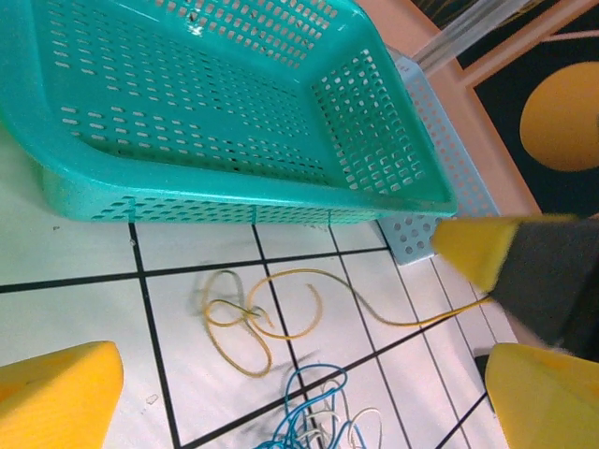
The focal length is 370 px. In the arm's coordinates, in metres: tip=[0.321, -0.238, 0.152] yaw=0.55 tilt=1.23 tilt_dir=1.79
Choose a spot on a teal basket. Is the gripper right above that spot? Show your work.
Teal basket: pixel (241, 111)
Where the gripper would land: (103, 426)
Offset right in the image: about 0.039 m
Offset up in the image: about 0.269 m
Image right, in the arm's axes = (cos(yaw), sin(yaw)) = (cos(0.55), sin(0.55)) = (0.853, 0.523)
Image up, in the arm's axes = (-sin(yaw), cos(yaw)) = (-0.523, 0.853)
Move = offset right * image right + offset up * image up = 0.039 * (0.853, 0.523) + 0.269 * (-0.523, 0.853) = (-0.107, 0.250) m
New position = tip + move = (0.321, -0.238) + (-0.107, 0.250) = (0.214, 0.012) m
Distance to move = sqrt((-0.107)^2 + 0.250^2) = 0.272 m
Lined up (within 0.02 m)? 0.272 >= 0.02, so no
